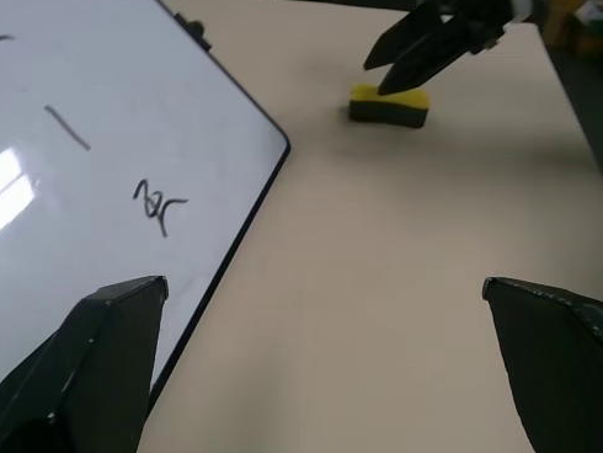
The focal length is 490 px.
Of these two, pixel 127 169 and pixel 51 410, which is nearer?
pixel 51 410

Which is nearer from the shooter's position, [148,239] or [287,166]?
[148,239]

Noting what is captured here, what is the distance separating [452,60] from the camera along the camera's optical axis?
366mm

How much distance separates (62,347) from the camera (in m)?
0.064

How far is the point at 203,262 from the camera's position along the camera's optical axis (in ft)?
0.875

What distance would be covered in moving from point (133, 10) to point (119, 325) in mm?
290

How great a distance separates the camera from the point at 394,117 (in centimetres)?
43.2

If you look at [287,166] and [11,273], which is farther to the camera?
[287,166]

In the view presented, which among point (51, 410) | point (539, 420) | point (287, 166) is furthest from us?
point (287, 166)

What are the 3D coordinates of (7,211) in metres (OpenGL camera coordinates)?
(-0.122, 0.006, -0.196)

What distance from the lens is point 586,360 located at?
69 mm

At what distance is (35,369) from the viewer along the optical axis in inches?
2.39

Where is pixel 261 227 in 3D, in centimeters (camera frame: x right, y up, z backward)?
(-2.8, -0.1, -33.1)

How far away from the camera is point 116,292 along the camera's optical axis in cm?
8.5

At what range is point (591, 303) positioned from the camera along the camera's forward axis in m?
0.076

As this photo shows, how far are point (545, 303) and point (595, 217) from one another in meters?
0.336

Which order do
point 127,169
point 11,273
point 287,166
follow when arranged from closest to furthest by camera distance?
point 11,273 < point 127,169 < point 287,166

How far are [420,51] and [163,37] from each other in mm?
184

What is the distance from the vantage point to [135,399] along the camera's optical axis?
3.15 inches

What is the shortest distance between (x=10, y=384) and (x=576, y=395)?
0.261ft

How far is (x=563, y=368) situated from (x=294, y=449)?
0.535 ft

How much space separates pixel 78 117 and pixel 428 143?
292 millimetres

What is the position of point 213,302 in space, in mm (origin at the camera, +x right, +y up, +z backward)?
(-52, -45, -279)
